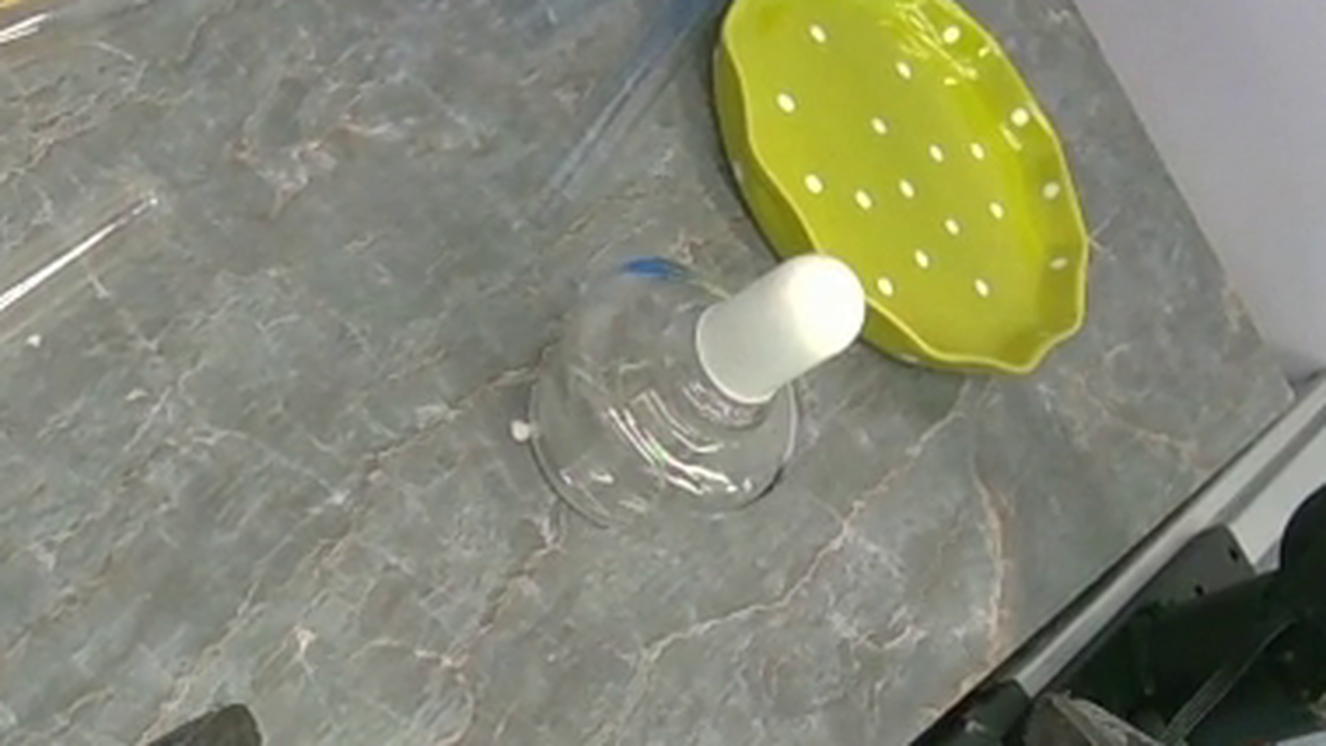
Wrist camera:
<question>If the photo were rotated 360 degrees, which side would the green plate at pixel (893,145) end up on, left or right?</question>
<answer>right</answer>
<question>Viewed in portrait after an anticlockwise quarter-turn, does the green plate at pixel (893,145) lie toward the top or bottom?</question>
<answer>top</answer>
